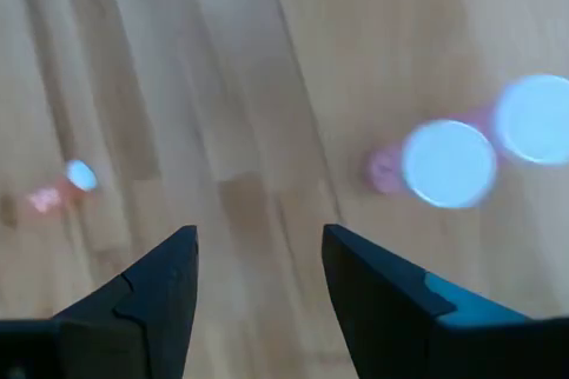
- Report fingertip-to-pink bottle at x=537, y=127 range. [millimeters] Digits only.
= 146
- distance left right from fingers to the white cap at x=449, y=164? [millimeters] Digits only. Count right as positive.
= 89
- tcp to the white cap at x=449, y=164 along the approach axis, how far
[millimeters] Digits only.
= 68
